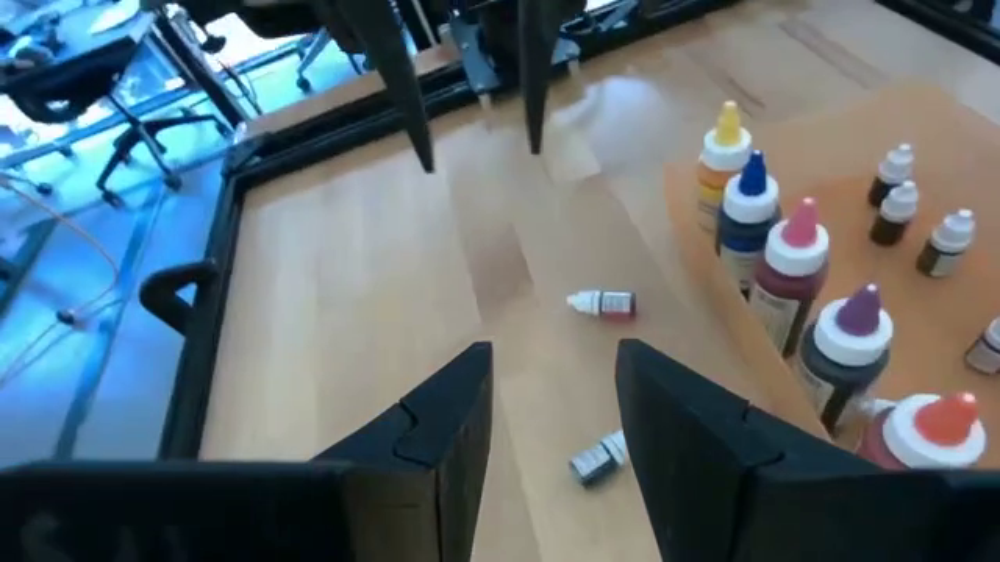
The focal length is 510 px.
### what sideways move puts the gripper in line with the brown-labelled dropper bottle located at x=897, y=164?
I'd say 253 millimeters right.

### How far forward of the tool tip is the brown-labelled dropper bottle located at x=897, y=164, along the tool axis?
Around 248 millimeters to go.

